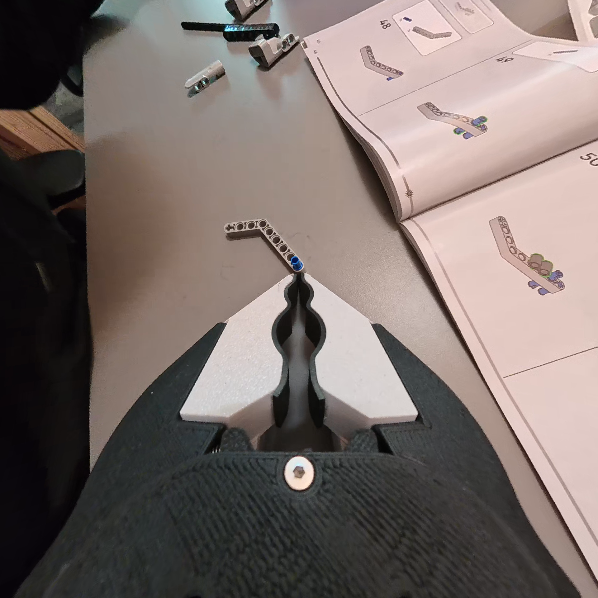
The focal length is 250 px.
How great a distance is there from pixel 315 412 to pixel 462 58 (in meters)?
0.24

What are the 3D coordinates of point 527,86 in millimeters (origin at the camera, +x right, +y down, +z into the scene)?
(120, -111, 132)

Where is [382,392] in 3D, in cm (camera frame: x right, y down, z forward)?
(2.3, 2.6, 7.0)

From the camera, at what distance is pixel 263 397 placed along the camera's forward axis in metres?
0.07

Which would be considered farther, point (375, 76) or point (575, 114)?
point (375, 76)

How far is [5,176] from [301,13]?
0.27 m

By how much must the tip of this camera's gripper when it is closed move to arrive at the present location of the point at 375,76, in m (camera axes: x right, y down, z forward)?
(0.056, -0.149, 0.031)

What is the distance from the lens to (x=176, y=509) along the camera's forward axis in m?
0.04

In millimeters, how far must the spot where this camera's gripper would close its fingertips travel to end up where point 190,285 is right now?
77

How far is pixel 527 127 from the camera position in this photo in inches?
5.00

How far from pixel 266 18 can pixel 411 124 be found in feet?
0.68

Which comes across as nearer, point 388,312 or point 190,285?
point 388,312

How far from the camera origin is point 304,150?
0.18 m

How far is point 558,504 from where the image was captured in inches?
4.07

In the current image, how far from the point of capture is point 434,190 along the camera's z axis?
0.14 m

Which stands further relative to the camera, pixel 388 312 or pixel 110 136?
pixel 110 136

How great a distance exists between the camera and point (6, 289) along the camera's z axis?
0.15m

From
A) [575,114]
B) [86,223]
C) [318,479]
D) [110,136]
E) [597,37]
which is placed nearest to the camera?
[318,479]

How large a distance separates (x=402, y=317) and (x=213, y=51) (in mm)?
296

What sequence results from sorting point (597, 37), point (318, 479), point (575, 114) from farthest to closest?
point (597, 37) → point (575, 114) → point (318, 479)

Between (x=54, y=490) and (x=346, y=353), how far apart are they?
0.692ft

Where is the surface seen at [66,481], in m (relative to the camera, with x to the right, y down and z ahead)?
(-0.148, 0.117, 0.160)

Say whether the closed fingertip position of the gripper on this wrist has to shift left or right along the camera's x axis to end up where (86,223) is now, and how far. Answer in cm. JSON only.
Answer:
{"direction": "left", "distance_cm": 17.8}

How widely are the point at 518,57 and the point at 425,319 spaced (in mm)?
168

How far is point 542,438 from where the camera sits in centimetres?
11.0

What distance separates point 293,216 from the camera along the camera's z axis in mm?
170

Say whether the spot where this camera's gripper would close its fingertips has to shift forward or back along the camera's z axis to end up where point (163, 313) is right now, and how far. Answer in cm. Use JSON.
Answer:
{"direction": "forward", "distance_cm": 1.9}
